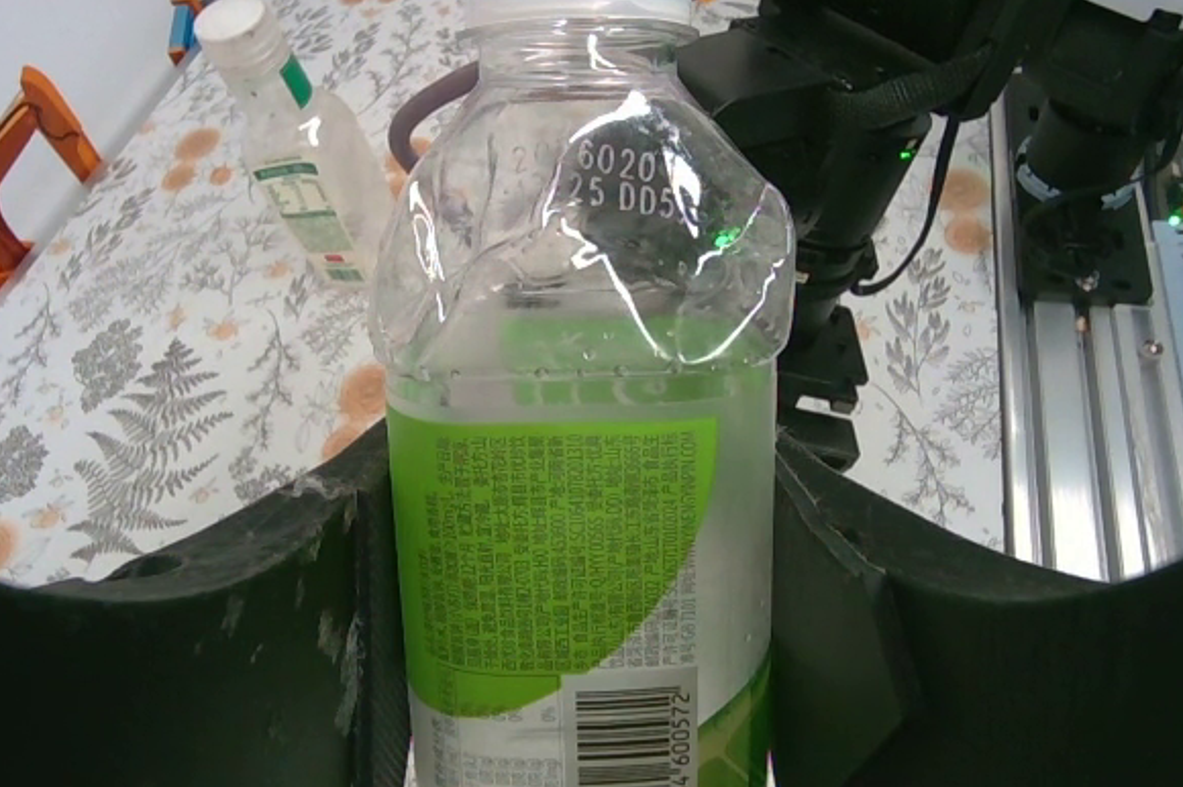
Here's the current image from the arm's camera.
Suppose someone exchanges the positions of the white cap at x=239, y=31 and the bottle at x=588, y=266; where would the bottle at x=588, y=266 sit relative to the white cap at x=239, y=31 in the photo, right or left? Left.
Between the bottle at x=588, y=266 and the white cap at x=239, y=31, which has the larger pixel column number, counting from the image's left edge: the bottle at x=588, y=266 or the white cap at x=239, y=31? The bottle.
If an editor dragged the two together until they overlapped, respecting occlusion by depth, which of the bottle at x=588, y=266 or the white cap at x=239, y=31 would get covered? The white cap.
